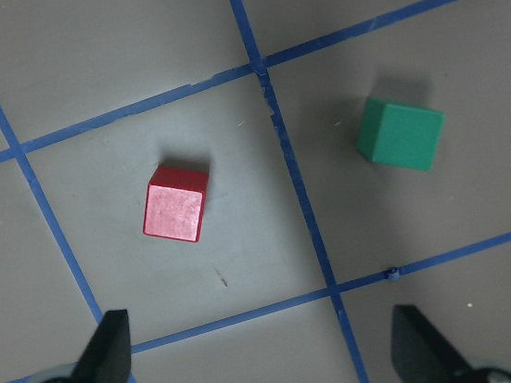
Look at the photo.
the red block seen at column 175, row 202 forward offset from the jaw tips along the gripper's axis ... 199 mm
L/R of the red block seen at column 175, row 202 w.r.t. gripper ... Left
